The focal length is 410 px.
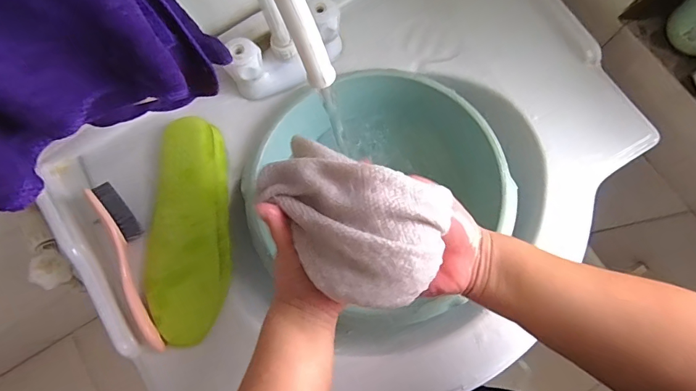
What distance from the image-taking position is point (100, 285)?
17.68 inches

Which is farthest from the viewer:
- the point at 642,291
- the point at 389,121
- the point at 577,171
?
the point at 389,121

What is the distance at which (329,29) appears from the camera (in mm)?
467

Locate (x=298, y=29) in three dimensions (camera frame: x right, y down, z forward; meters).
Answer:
(-0.031, -0.105, 0.259)

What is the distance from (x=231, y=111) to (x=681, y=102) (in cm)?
55.3

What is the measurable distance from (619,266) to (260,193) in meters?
0.736

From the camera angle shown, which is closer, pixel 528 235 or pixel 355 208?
pixel 355 208

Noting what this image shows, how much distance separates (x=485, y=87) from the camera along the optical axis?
0.498m

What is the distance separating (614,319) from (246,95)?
0.435m

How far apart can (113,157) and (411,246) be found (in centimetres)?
41.1

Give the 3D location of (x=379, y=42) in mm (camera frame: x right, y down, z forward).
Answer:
(41, -198, 529)

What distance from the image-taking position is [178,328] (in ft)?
1.443

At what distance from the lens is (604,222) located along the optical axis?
30.12 inches

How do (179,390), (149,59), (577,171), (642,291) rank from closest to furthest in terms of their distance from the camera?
(149,59), (642,291), (179,390), (577,171)

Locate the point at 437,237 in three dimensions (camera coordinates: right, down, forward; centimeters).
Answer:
(6.7, 3.1, 30.6)

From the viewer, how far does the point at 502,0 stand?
1.742ft

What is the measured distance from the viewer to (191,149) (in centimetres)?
46.9

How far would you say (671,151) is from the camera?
1.813ft

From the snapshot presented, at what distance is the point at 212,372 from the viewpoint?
0.433 meters

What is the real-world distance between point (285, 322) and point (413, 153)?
29.9cm

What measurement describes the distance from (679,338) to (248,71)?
1.449 ft

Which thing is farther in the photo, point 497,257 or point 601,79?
point 601,79
